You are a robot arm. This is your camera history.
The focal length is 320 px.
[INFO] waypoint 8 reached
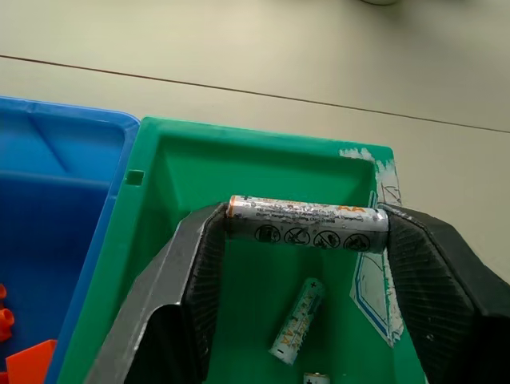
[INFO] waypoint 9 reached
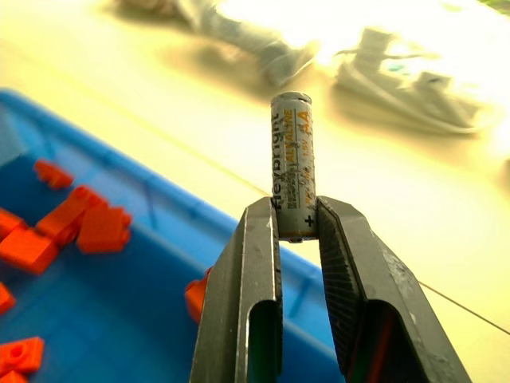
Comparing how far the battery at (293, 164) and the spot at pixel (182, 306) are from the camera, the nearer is the battery at (293, 164).
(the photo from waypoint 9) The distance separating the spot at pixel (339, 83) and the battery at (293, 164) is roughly 14 inches.
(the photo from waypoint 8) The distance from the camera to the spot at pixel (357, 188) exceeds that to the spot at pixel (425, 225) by 3 inches.
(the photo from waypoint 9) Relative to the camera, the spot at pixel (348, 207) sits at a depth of 3 inches.
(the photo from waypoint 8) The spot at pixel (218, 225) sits 3 inches from the camera.
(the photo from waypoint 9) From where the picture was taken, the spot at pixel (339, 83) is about 16 inches away.
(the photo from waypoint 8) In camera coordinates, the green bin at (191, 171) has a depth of 6 inches.
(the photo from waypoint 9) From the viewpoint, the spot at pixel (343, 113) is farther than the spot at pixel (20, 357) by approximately 8 inches.
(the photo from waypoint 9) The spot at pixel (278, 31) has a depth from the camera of 15 inches.
